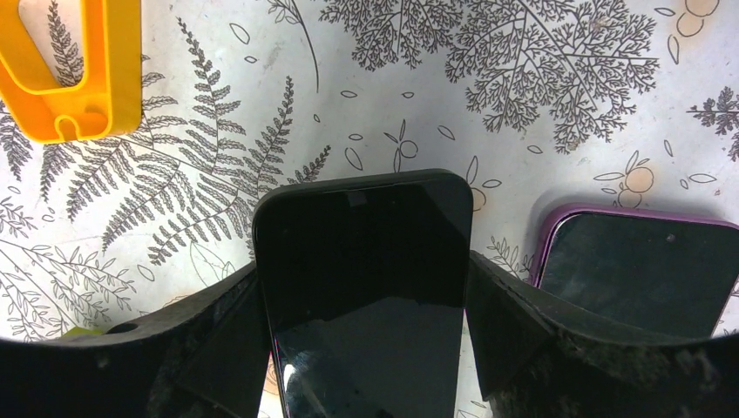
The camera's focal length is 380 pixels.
| the phone seen at [362, 226] observed depth | 12.0 cm. |
| pixel [144, 273] camera distance | 16.4 cm. |
| pixel [273, 69] camera distance | 13.5 cm. |
